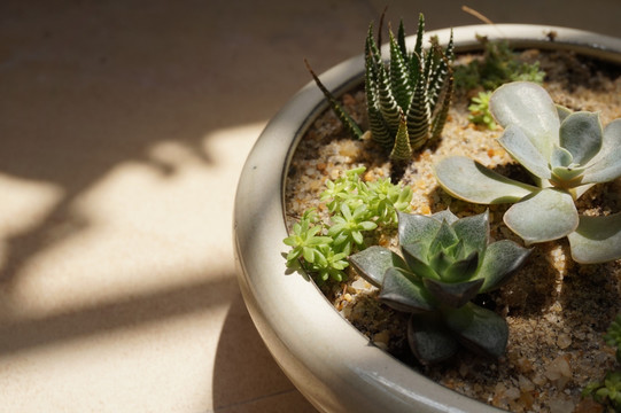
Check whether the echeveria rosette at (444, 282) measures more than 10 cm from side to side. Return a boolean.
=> false
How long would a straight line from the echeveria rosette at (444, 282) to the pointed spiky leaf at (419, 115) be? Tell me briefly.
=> The distance is about 9.2 cm.
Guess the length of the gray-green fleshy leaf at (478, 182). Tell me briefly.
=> Approximately 4.4 cm.
